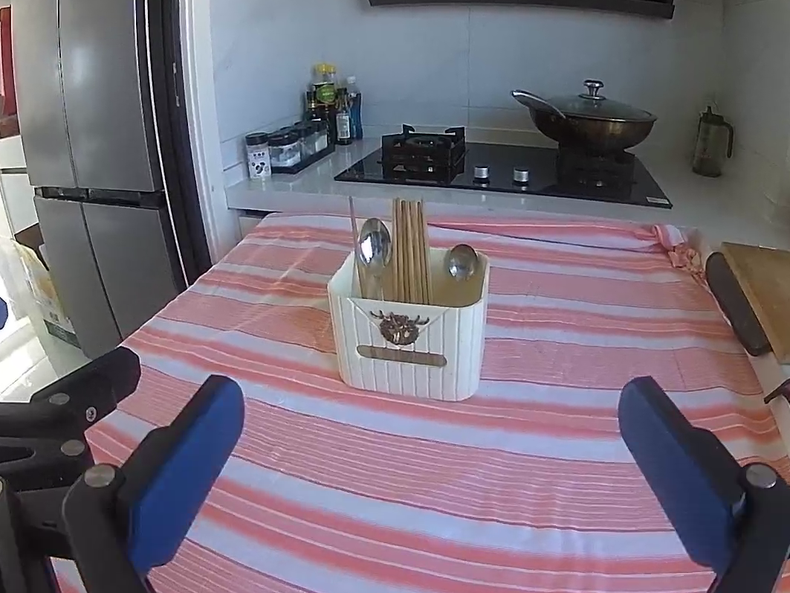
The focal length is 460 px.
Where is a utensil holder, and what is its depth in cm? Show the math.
Location: (393, 347)
Edges: (331, 316), (485, 328)
Size in pixels = sqrt((485 - 331)^2 + (328 - 316)^2) = 154 px
Real size ≈ 16.0 cm
Distance = focal length * real size / size in pixels = 460 * 16.0 / 154 = 47.8 cm
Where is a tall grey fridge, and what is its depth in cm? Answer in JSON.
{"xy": [84, 91], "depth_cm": 96.1}
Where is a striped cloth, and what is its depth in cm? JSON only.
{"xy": [372, 542], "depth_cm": 32.4}
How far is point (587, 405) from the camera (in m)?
0.47
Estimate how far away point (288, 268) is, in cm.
77.7
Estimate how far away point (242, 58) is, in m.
1.00
